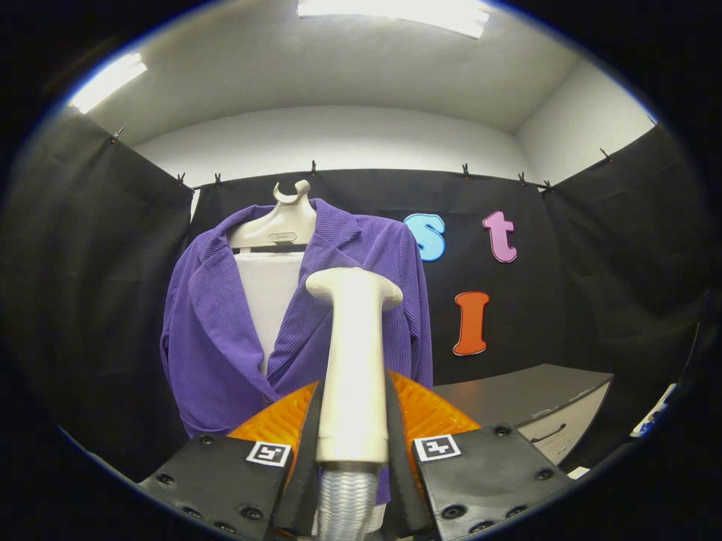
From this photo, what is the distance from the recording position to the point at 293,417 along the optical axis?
0.278 feet

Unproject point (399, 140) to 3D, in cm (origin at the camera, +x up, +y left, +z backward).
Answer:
(119.6, -31.3, -169.2)

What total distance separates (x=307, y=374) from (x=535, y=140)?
8.644 ft

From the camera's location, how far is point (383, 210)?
42.53 inches

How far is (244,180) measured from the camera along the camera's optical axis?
1212 mm

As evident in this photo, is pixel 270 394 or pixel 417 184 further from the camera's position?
pixel 417 184

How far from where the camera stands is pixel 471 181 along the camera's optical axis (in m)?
1.141

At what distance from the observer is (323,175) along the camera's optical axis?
3.835ft

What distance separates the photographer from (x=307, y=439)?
0.223 ft

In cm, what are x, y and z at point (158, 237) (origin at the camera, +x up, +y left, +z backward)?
(19.0, 94.5, -85.6)

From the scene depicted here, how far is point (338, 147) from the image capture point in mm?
1650

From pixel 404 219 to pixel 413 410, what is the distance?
1.043 m

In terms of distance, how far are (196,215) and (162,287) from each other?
21.80 inches

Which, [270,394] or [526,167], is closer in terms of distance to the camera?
[270,394]

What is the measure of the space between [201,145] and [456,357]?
106.46 inches

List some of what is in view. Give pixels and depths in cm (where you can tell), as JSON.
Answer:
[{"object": "hanger", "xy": [277, 222]}, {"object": "purple ribbed jacket", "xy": [212, 330], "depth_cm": 29.2}, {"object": "cream garment steamer", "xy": [354, 361], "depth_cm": 11.7}]

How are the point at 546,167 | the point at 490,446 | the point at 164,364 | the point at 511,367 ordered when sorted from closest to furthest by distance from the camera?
the point at 490,446
the point at 164,364
the point at 511,367
the point at 546,167

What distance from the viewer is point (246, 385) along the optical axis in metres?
0.278
